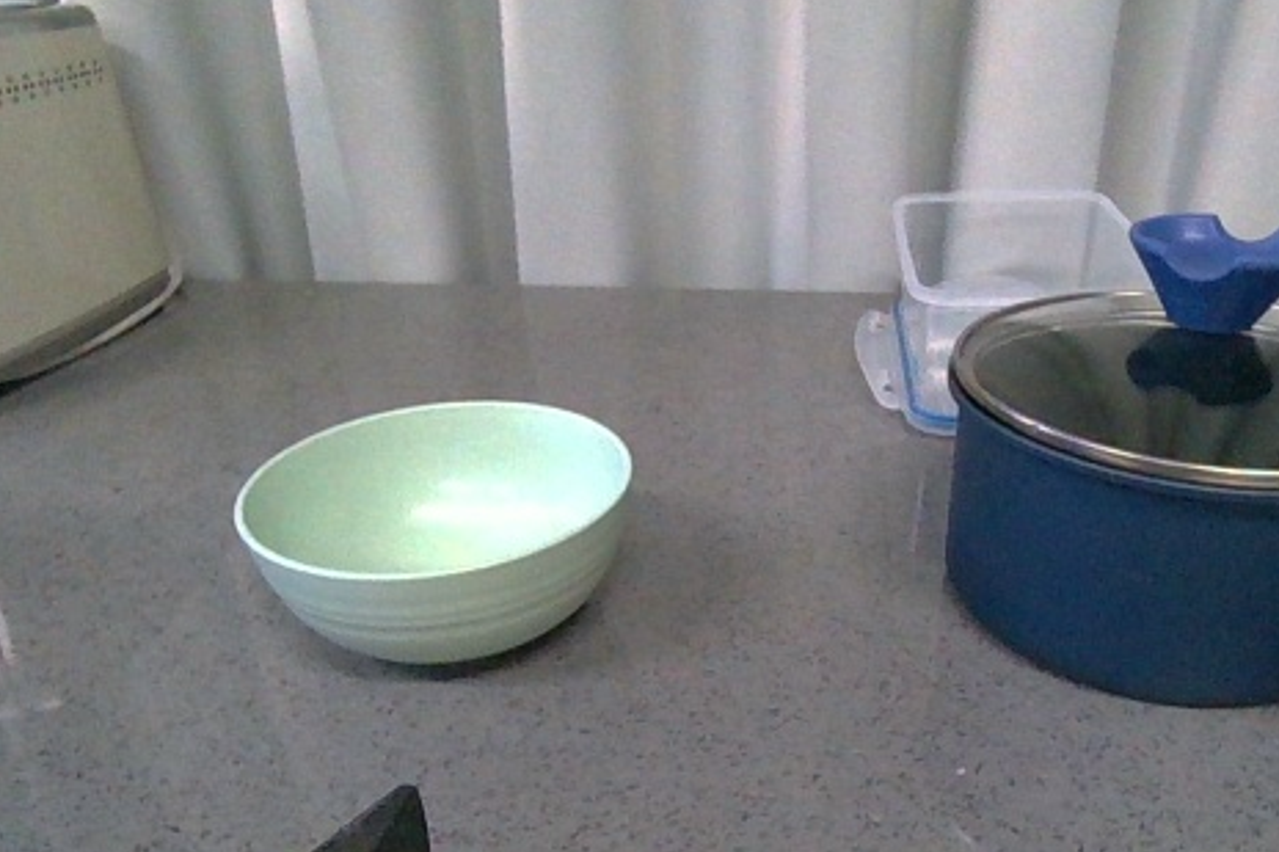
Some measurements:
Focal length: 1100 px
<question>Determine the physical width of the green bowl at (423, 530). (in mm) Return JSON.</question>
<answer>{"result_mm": 121}</answer>
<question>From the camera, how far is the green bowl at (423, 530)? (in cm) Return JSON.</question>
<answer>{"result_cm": 43.4}</answer>
